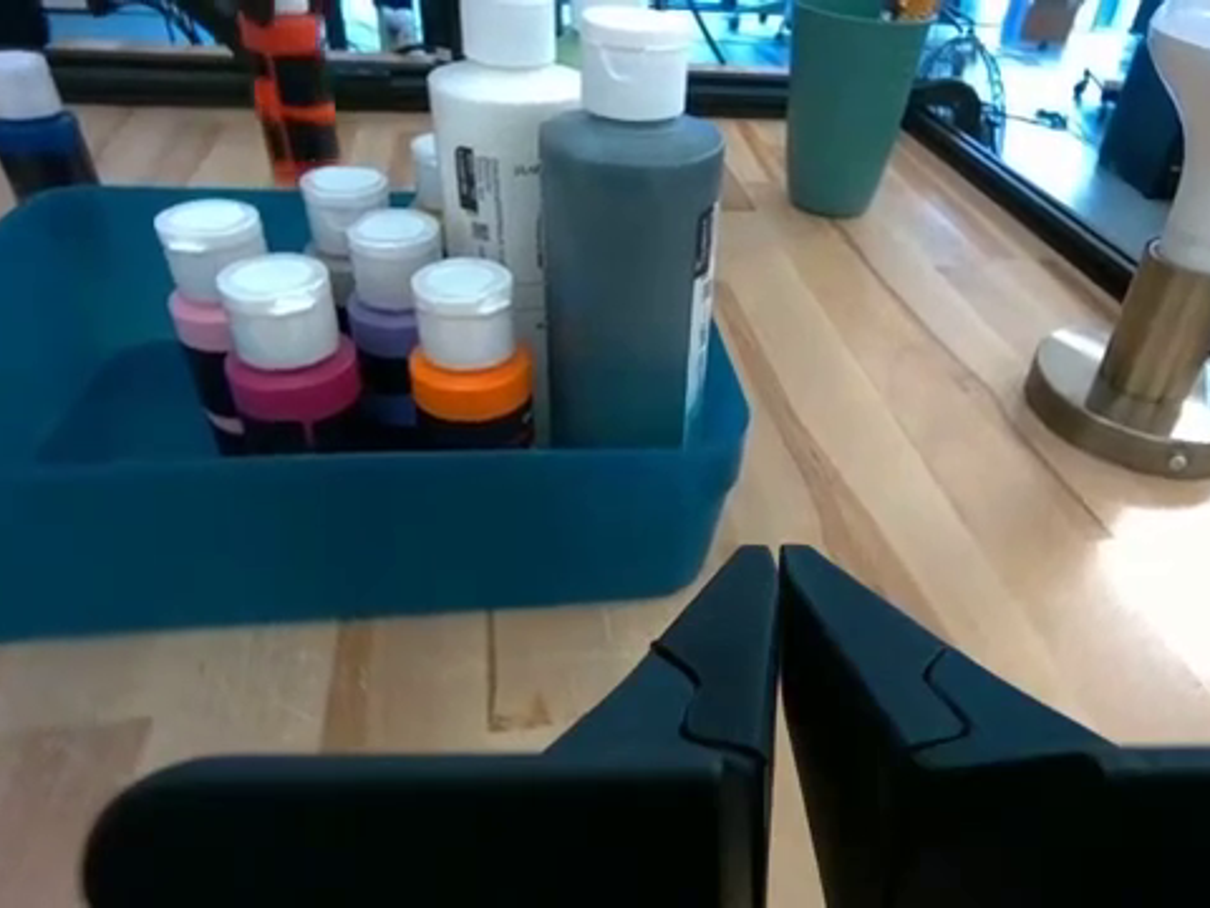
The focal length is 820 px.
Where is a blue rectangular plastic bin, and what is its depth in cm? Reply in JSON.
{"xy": [94, 530], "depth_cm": 20.8}
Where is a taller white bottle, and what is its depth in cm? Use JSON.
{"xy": [497, 92], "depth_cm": 23.3}
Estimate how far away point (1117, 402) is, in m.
0.357
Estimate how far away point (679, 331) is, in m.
0.235
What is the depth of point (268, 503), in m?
0.212
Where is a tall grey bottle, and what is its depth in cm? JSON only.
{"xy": [631, 160], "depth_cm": 20.3}
